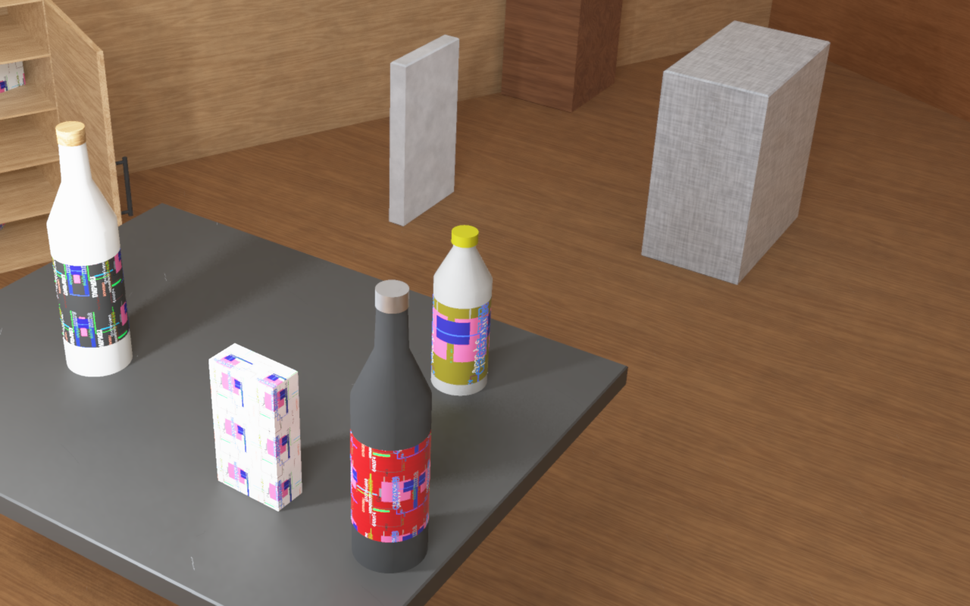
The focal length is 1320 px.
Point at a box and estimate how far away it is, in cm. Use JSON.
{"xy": [256, 426], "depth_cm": 132.1}
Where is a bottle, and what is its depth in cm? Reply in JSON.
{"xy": [461, 317], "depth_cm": 149.6}
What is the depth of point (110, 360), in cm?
154.9
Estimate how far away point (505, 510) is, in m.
1.408
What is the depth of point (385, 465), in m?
1.221
